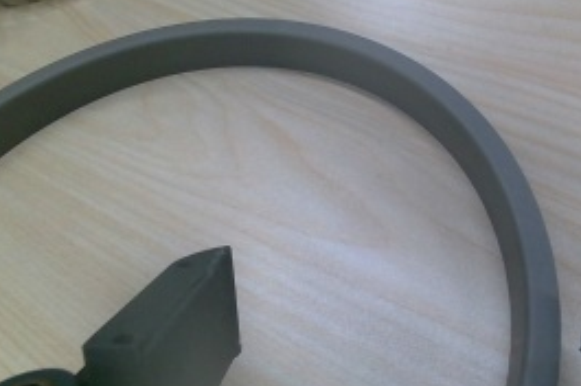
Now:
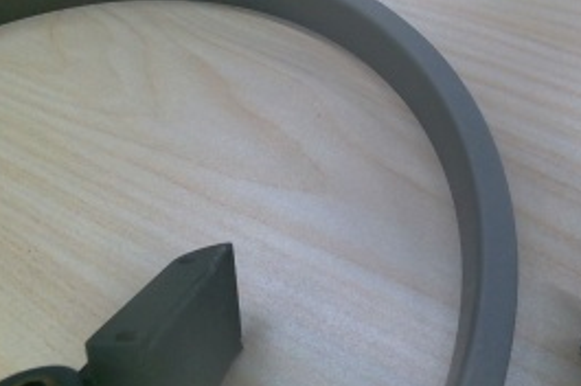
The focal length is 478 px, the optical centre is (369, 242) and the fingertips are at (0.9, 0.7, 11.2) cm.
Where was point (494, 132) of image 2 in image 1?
[537, 187]
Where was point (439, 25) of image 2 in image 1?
[484, 82]
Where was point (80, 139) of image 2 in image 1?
[175, 201]
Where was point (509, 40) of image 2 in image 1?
[550, 94]
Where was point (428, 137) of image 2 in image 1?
[477, 192]
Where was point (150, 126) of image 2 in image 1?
[233, 187]
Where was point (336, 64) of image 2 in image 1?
[392, 125]
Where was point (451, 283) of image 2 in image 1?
[502, 333]
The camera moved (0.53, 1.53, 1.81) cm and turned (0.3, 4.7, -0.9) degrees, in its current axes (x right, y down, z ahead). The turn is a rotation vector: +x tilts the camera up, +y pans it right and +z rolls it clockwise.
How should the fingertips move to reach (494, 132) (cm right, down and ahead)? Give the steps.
Same point in image 1: (537, 187)
Lens distortion: small
With the camera's turn undone = (537, 187) rotated by (-0.3, -4.7, 0.9) degrees = (495, 193)
Disparity in y = 193 - 132 = 61 px
Pixels from centre = 193 - 242 = -49 px
Depth = (focal length · move down - pixels from centre · move ahead) / disparity = (478 · 1.53 - (-49) · 1.81) / 61 = (731.34 - (-88.69)) / 61 = 820.03 / 61 = 13.4 cm
Right of the camera = (x - centre x) · depth / focal length = (494 - 369) · 13.4 / 478 = 3.5 cm
Down from the camera = (y - centre y) · depth / focal length = (132 - 242) · 13.4 / 478 = -3.1 cm
Offset = (right, down, depth) - fingertips = (3.5, -3.1, 13.4) - (0.9, 0.7, 11.2) = (2.6, -3.8, 2.2) cm
Would closing now pinch that exact spot? no
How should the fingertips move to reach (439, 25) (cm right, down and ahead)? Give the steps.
Same point in image 1: (484, 82)
Lens distortion: small
With the camera's turn undone = (484, 82) rotated by (-0.3, -4.7, 0.9) degrees = (445, 89)
Disparity in y = 89 - 25 = 64 px
Pixels from centre = 89 - 242 = -153 px
Depth = (focal length · move down - pixels from centre · move ahead) / disparity = (478 · 1.53 - (-153) · 1.81) / 64 = (731.34 - (-276.93)) / 64 = 1008.27 / 64 = 15.8 cm
Right of the camera = (x - centre x) · depth / focal length = (439 - 369) · 15.8 / 478 = 2.3 cm
Down from the camera = (y - centre y) · depth / focal length = (25 - 242) · 15.8 / 478 = -7.2 cm
Offset = (right, down, depth) - fingertips = (2.3, -7.2, 15.8) - (0.9, 0.7, 11.2) = (1.4, -7.9, 4.6) cm
Would closing now pinch that exact spot? no
